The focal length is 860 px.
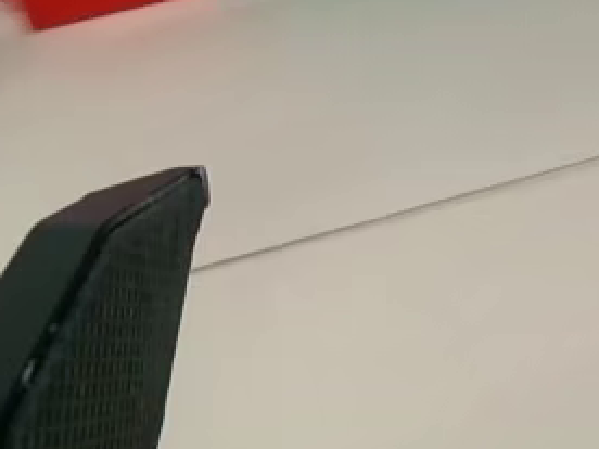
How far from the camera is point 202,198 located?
0.354ft

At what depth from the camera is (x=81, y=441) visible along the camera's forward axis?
0.072 m

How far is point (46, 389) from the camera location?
6.7cm

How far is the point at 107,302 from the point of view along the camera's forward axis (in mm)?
77

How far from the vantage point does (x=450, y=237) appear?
0.344 metres

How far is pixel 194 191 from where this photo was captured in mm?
104

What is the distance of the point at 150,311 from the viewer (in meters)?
0.088

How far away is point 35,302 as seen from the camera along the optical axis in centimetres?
7.1

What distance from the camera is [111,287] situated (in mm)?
78
